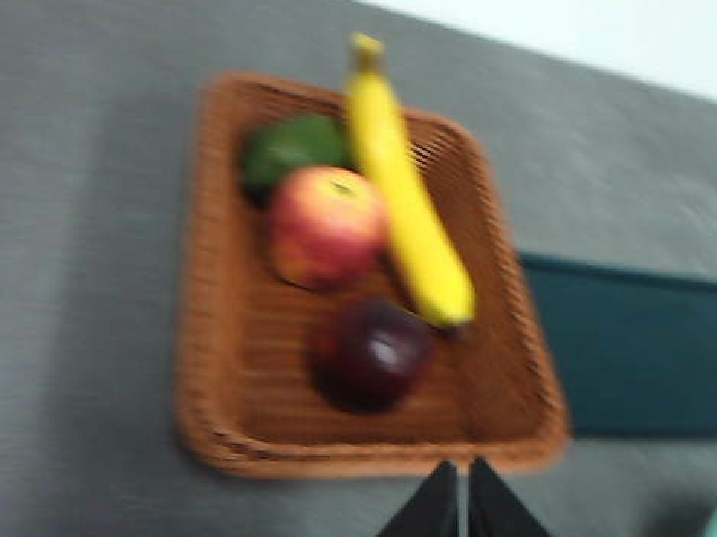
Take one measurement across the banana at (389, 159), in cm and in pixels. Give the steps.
Actual size ≈ 18.1 cm
Opposite edges: (353, 63), (452, 326)
Size in pixels = √((452 − 353)² + (326 − 63)²) = 281 px
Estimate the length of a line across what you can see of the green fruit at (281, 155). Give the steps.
Actual size ≈ 7.3 cm
Opposite edges: (240, 171), (345, 132)
Size in pixels = √((345 − 240)² + (171 − 132)²) = 112 px
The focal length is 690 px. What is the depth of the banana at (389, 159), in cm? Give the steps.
Distance from the camera = focal length × actual size / size in pixels = 690 × 18.1 / 281 = 44.4 cm
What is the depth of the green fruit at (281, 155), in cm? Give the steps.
Distance from the camera = focal length × actual size / size in pixels = 690 × 7.3 / 112 = 45.0 cm
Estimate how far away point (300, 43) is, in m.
0.628
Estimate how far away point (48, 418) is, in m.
0.333
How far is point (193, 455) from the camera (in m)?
0.349
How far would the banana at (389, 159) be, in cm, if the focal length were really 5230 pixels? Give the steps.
Distance from the camera = focal length × actual size / size in pixels = 5230 × 18.1 / 281 = 336.9 cm
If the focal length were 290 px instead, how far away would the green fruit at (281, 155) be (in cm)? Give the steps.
Distance from the camera = focal length × actual size / size in pixels = 290 × 7.3 / 112 = 18.9 cm
